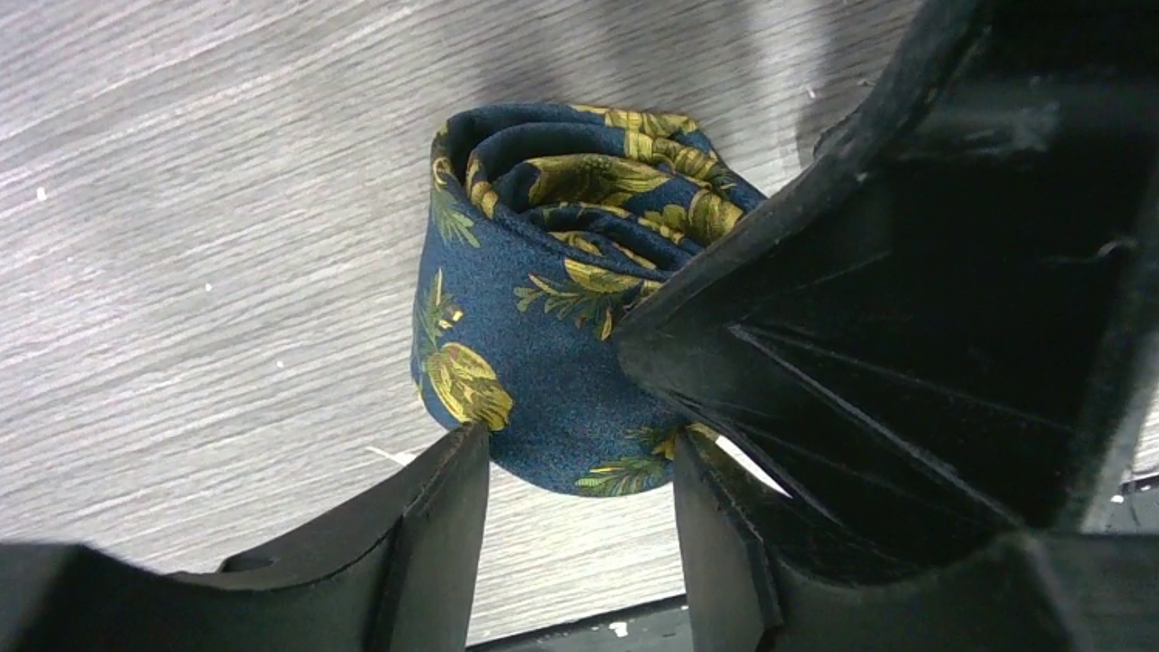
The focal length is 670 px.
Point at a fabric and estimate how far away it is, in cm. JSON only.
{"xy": [582, 194], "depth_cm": 15.8}
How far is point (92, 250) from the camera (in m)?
0.18
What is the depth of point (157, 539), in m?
0.24
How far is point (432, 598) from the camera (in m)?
0.10
